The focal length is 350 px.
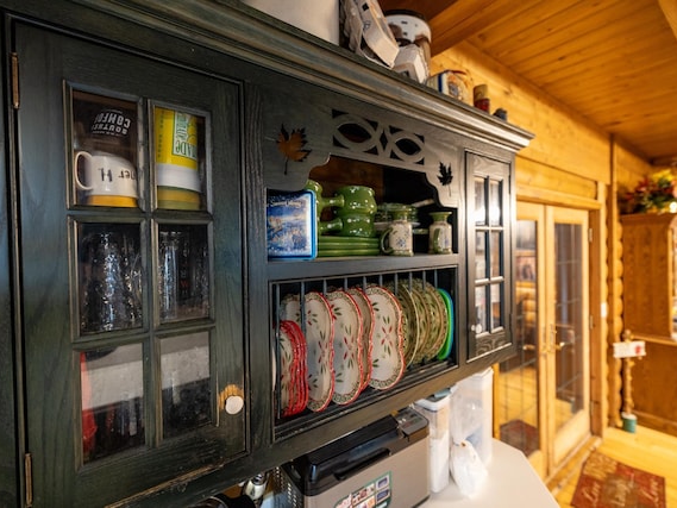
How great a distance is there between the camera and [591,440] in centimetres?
286

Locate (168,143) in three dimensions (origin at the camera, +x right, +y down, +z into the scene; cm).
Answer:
(-28, -18, 56)

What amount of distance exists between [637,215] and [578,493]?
2.24 metres

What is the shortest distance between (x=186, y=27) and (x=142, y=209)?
0.96 ft

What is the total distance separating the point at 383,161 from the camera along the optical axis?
852mm

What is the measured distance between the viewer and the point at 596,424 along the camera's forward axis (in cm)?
294

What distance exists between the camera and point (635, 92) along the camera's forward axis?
2.17 m

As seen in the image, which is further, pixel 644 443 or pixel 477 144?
pixel 644 443

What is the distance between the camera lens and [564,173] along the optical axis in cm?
242

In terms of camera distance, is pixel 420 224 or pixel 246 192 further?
pixel 420 224

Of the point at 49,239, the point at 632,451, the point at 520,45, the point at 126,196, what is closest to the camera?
the point at 49,239

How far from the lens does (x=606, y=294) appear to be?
3.01m

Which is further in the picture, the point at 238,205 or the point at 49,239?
the point at 238,205

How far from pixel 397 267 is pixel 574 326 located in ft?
8.36

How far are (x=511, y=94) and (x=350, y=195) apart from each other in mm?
1452

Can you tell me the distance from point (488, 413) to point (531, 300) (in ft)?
3.61

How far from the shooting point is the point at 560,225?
2.54 m

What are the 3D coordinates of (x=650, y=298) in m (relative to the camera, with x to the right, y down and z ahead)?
(2.67, 0.38, 3.09)

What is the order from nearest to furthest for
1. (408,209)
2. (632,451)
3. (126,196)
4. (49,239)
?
(49,239) < (126,196) < (408,209) < (632,451)

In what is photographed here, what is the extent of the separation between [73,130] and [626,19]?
1.98 meters

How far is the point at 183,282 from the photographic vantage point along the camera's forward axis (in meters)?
0.58

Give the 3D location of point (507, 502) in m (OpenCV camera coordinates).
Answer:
(0.54, 0.80, 1.14)

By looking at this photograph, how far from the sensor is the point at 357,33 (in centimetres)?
85
